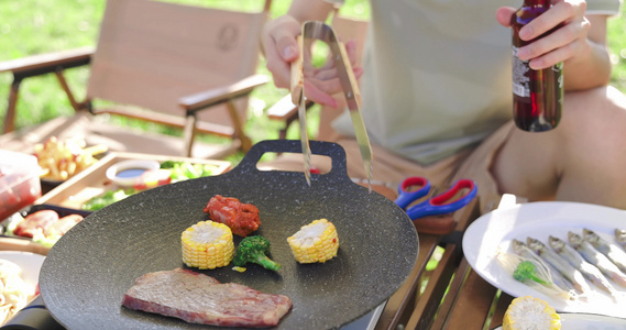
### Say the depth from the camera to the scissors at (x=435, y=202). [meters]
Approximately 1.149 m

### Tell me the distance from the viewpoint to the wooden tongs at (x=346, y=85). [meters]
Approximately 1.058 m

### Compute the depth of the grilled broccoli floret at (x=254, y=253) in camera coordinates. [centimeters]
Approximately 99.2 cm

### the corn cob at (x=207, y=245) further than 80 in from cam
No

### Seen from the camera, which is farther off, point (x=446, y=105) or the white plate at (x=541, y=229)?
Point (x=446, y=105)

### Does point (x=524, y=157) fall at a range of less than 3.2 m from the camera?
Yes

